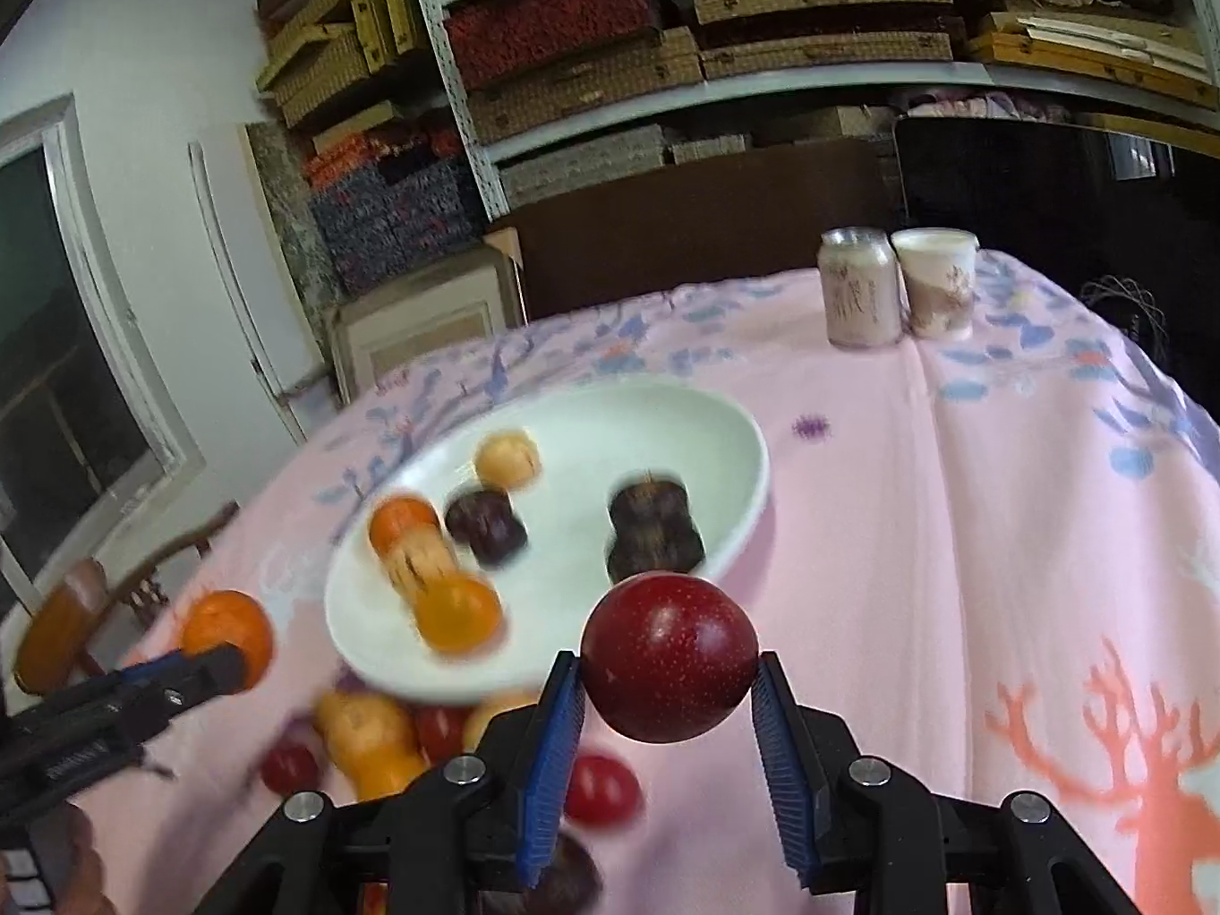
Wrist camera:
How wide does the dark red plum measure? Use millimeters. Answer in a sentence.
Answer:
It measures about 37 millimeters.
Say how far the dark red plum near (669, 667) is from the plate near (712, 428). Use millimeters. Tell me briefly.
Answer:
227 millimeters
Which lies at a shorter distance from the camera: the pink deer-print tablecloth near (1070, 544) or the orange? Answer in a sentence.
Answer:
It looks like the orange is nearer.
Estimate the real-world distance between the can near (861, 285) and the paper cup near (935, 283). Use millimeters. Answer in a sentence.
Answer:
That's roughly 62 millimeters.
